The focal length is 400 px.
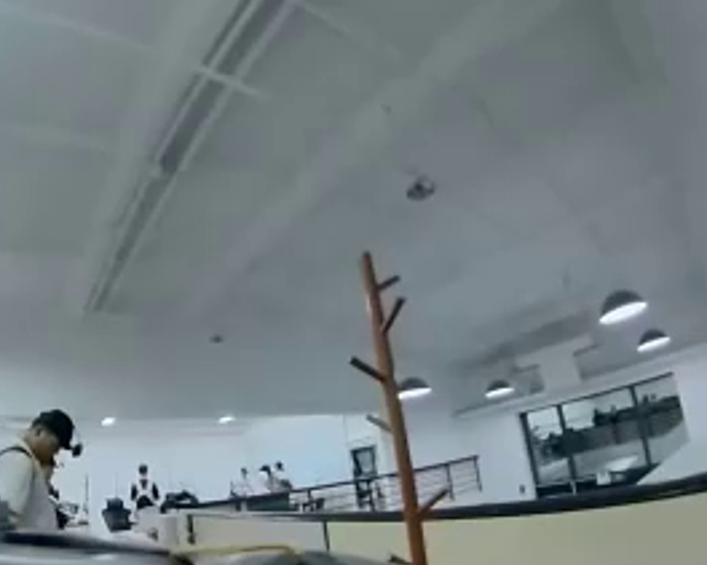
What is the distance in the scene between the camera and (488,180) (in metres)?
3.822

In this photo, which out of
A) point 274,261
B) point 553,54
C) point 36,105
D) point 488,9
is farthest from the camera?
point 274,261

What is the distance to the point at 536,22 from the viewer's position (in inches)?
95.30

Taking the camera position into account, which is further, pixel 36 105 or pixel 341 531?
pixel 36 105

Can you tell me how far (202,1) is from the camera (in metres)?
1.795

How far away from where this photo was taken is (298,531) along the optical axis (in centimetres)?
193.0

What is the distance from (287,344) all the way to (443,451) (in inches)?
133.92

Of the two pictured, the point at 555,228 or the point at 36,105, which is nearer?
the point at 36,105

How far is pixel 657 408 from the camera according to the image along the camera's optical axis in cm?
595.7

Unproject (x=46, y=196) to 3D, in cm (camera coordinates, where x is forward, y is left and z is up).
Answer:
(265.2, 234.7, 74.5)

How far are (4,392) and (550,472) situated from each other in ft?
27.907

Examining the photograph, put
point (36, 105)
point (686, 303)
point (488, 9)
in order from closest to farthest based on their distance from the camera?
1. point (36, 105)
2. point (488, 9)
3. point (686, 303)

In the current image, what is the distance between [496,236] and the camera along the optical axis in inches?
182.79

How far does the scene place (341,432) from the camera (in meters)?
6.891

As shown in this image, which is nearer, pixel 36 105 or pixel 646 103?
pixel 36 105

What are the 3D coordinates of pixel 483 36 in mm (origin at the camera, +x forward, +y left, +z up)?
(2510, -869, 1639)

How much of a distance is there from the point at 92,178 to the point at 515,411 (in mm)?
7285

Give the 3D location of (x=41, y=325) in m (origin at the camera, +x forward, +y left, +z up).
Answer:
(3.831, 3.548, -0.390)

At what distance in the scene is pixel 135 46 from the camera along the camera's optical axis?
76.64 inches

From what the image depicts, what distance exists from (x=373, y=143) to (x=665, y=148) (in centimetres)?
299.2

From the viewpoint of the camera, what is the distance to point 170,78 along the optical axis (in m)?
2.107

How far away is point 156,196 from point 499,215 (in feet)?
11.010

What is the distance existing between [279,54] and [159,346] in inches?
148.82
